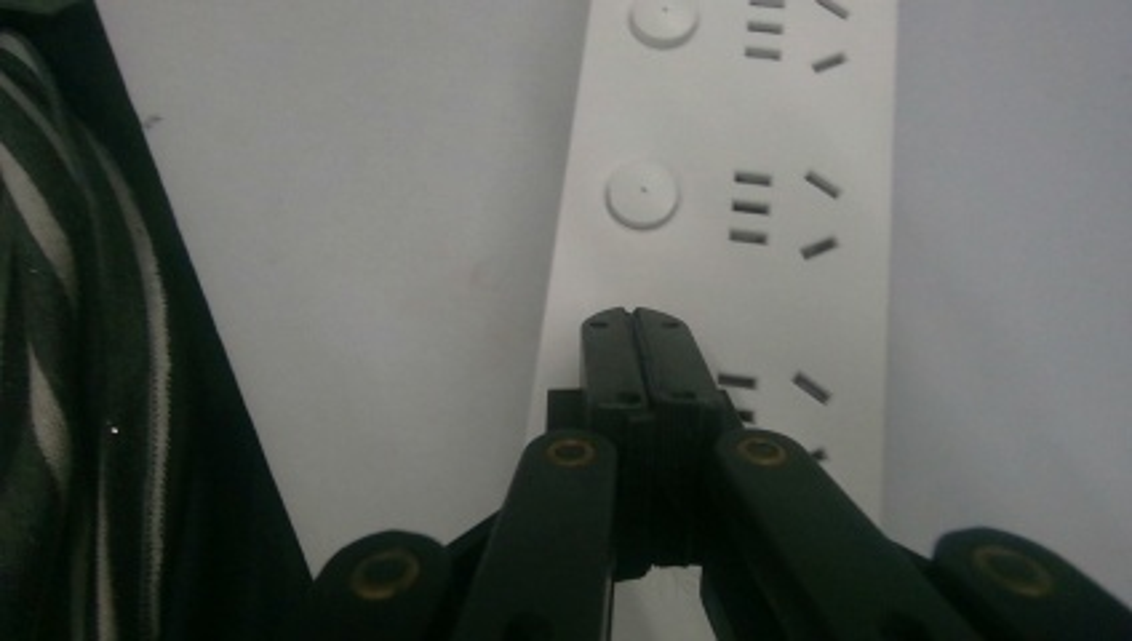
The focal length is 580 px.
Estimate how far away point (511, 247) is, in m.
0.152
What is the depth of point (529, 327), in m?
0.147
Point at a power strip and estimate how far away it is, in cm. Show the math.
Pixel: (724, 217)
Edge pixels: (557, 248), (887, 259)
Size in the image = sqrt((887 - 557)^2 + (259 - 248)^2) = 330 px
Physical size: about 6.6 cm
Distance from the camera = focal length * physical size / size in the image = 580 * 6.6 / 330 = 11.6 cm
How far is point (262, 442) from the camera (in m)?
0.142
